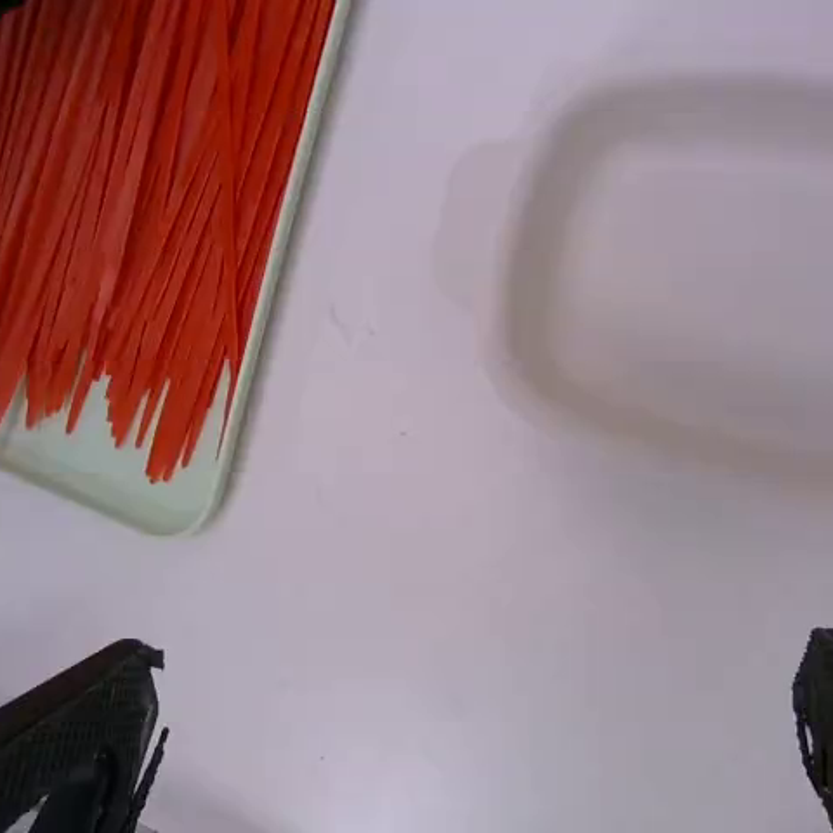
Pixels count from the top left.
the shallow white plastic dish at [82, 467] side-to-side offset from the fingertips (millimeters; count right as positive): -208
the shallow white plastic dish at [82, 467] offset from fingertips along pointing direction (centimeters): 23.8
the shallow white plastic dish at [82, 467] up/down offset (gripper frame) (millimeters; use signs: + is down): 102
